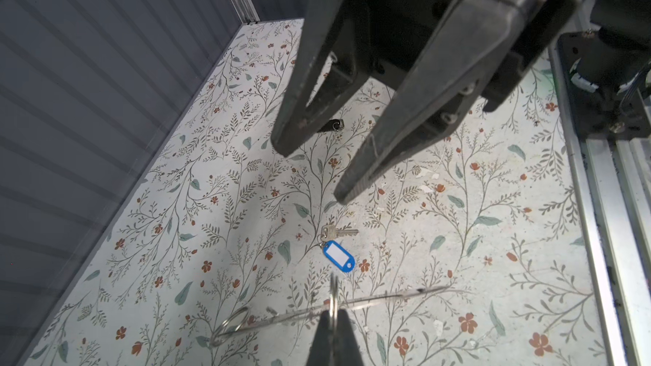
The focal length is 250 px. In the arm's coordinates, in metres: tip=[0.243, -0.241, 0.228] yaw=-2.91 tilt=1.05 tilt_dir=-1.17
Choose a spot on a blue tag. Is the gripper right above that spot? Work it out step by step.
Blue tag: at (338, 255)
Spot straight below the gripper: (384, 340)
Error right in the image ≈ -0.048 m
Error up in the image ≈ 0.092 m
Image right, in the arm's axes = (cos(yaw), sin(yaw)) = (cos(-2.91), sin(-2.91)) = (-0.973, -0.230)
Image up, in the arm's axes = (-sin(yaw), cos(yaw)) = (0.230, -0.973)
Move = error right · image right + error up · image up = -0.048 · (-0.973, -0.230) + 0.092 · (0.230, -0.973) = (0.068, -0.078) m
New position = tip + move = (0.243, -0.241) + (0.068, -0.078) = (0.311, -0.319) m
Distance to move = √(0.068² + (-0.078)²) = 0.103 m
Lined up (within 0.02 m)? 0.103 ≥ 0.02, so no
